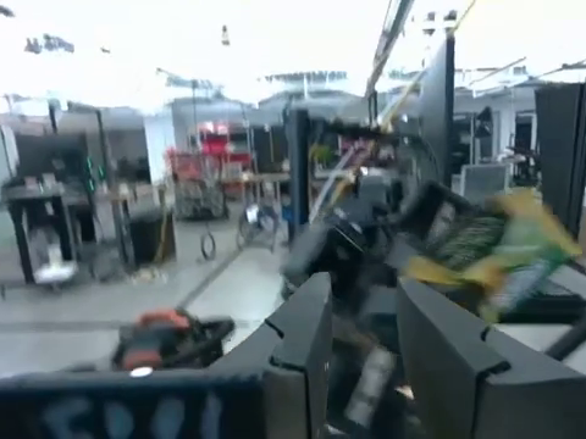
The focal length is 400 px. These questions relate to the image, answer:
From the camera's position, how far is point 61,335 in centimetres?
300.3

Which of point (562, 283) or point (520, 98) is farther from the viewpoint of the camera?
point (520, 98)

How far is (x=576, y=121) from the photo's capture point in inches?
129.92

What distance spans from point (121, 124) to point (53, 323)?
266.5cm

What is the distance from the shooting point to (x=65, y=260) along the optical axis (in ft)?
14.043

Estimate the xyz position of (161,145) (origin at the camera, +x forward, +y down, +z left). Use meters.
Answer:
(5.211, -0.938, 1.649)

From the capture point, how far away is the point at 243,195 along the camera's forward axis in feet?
17.893

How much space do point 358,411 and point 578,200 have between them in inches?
160.75

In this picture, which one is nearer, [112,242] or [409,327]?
[409,327]

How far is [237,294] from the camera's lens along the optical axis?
11.490 ft

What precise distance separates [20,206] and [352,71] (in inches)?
148.06

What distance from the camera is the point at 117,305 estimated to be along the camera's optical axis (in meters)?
3.463

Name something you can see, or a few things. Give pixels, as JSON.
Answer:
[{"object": "held packet", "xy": [493, 244]}]

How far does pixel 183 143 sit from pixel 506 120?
3.985m

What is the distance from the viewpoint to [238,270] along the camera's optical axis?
13.780 ft

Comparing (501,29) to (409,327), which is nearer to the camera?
(409,327)

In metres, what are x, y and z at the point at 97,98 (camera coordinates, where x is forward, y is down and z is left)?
(4.898, -1.433, 2.294)

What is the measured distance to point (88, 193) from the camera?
4298 millimetres
